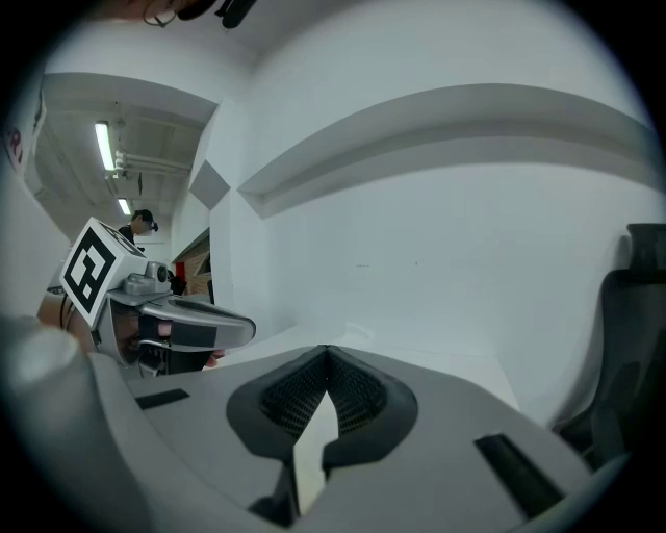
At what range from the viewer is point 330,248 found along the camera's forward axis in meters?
0.58

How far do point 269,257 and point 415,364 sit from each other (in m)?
0.78

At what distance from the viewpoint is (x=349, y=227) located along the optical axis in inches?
21.00

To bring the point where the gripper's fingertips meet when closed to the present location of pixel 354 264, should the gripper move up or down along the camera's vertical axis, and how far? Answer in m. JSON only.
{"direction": "up", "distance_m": 0.060}

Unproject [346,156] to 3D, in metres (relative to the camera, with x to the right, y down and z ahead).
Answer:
(0.053, -0.409, 0.510)

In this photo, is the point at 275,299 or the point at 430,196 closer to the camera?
the point at 430,196

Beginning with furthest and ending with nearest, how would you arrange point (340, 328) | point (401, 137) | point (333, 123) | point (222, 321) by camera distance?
1. point (340, 328)
2. point (401, 137)
3. point (333, 123)
4. point (222, 321)

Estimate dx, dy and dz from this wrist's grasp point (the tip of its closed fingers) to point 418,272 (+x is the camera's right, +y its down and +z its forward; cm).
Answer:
(26.0, -3.8, 31.5)

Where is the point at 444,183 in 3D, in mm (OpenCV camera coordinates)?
(318, -234, 354)

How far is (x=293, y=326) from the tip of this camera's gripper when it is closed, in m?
0.70

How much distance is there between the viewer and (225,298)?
29.82 inches

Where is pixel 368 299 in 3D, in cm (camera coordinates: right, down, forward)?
(12.6, 10.9, 51.5)

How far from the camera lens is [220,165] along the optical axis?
1.995ft

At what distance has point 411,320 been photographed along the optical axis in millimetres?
441

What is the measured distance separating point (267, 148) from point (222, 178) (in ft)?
1.00

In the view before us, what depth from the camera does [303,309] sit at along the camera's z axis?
2.265ft

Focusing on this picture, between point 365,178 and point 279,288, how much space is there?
0.63 metres

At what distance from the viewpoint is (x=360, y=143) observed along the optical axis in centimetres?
45.2

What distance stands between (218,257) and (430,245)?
1.01 m

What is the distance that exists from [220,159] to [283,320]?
2.942 feet

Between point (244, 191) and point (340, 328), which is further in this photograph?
point (244, 191)

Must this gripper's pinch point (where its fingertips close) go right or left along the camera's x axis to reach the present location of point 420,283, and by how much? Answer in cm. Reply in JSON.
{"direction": "right", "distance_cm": 26.7}

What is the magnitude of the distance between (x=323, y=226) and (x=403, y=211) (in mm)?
295

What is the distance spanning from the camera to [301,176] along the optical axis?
0.63m

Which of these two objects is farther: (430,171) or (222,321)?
(430,171)

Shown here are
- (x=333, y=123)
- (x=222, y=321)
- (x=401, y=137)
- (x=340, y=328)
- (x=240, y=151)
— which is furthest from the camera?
(x=240, y=151)

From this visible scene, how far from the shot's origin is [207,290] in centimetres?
158.6
